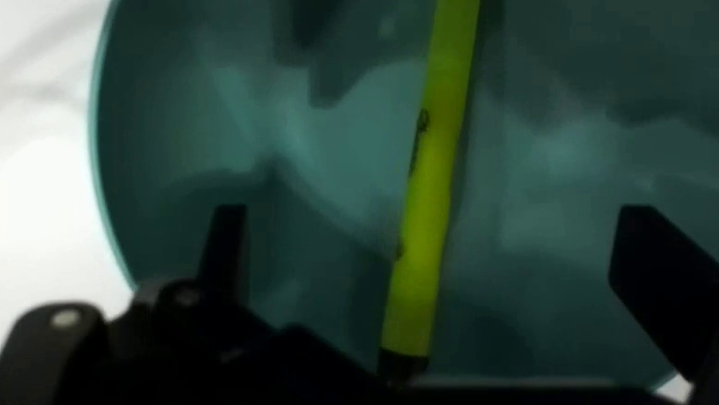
(1) Depth estimate for the pen at pixel (x=449, y=77), please. (in cm) A rough figure will do. Tell me briefly.
Solution: It's roughly 19 cm from the lens.
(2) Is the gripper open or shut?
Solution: Open
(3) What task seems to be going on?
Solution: Picking up or placing a marker
(4) How far away from the viewer does the spot at pixel (x=1, y=9) sit in cm? A rough figure will do. Tell me briefly.
Solution: Somewhere near 19 cm.
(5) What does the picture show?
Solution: A yellow marker-like stick with a dark end lies in a teal bowl-like container on a white surface, with black gripper fingers at the edges.
(6) Please tell me the depth of the spot at pixel (x=10, y=195) as seen from the camera. (in cm) A rough figure will do. Tell me briefly.
Solution: It's about 21 cm away.
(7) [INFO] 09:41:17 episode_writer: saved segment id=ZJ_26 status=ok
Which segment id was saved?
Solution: The saved segment id is ZJ_26.
